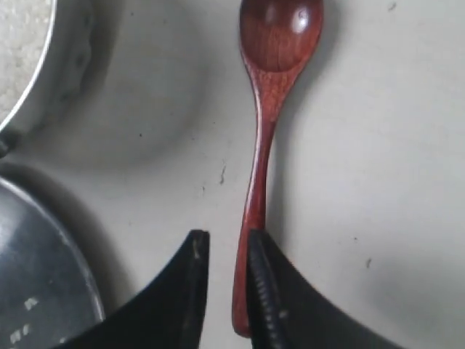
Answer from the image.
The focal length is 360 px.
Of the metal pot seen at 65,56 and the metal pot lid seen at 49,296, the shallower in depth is the metal pot.
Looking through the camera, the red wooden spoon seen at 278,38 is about 168 mm away.
